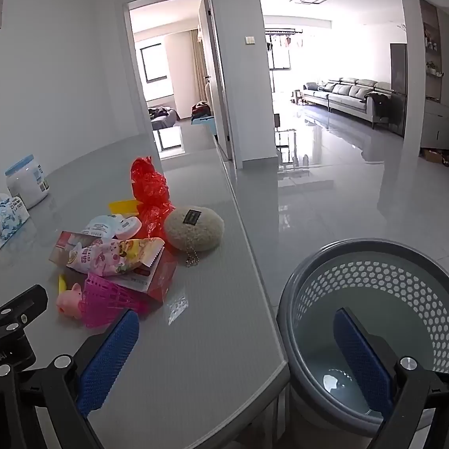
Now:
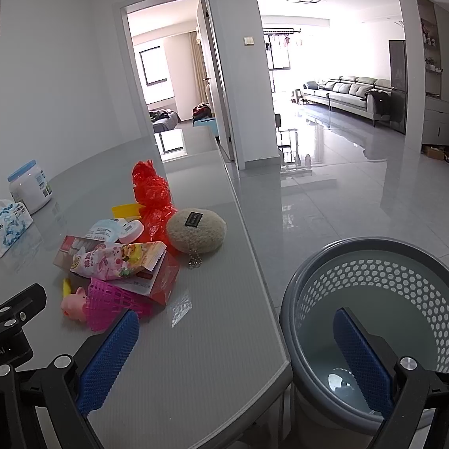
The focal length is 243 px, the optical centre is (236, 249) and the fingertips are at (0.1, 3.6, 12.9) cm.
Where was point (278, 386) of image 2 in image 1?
[275, 387]
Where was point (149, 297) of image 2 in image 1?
[146, 294]
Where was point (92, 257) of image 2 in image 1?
[89, 252]
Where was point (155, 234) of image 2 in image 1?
[153, 231]
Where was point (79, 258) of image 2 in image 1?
[76, 254]
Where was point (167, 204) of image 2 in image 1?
[166, 202]
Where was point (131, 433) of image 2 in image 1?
[126, 433]
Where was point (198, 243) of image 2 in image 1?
[195, 241]
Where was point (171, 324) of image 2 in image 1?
[168, 321]
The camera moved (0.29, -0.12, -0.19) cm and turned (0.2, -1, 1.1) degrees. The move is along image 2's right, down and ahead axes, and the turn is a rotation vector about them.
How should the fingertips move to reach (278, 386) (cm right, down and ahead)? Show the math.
Same point in image 1: (275, 387)
Lens distortion: too large to triangulate
Estimated depth ~ 17.7 cm
Right of the camera ~ 3.5 cm
Down from the camera ~ 11.4 cm
From the fingertips = (right, down, depth) - fingertips = (3.5, 11.4, 17.7) - (0.1, 3.6, 12.9) = (3.4, 7.8, 4.8) cm
Is that point where the fingertips would close? no
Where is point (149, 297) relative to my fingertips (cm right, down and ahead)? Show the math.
Same point in image 1: (146, 294)
Lens distortion: small
Corrected for the turn = (146, 294) rotated by (-0.2, 1, -1.1) degrees = (152, 296)
Parallax in x = 152 - 149 = 3 px, too small to triangulate
Estimated depth ~ 22.7 cm
Right of the camera ~ -8.6 cm
Down from the camera ~ 4.8 cm
From the fingertips = (right, down, depth) - fingertips = (-8.6, 4.8, 22.7) - (0.1, 3.6, 12.9) = (-8.7, 1.2, 9.8) cm
Is that point where the fingertips would close? no
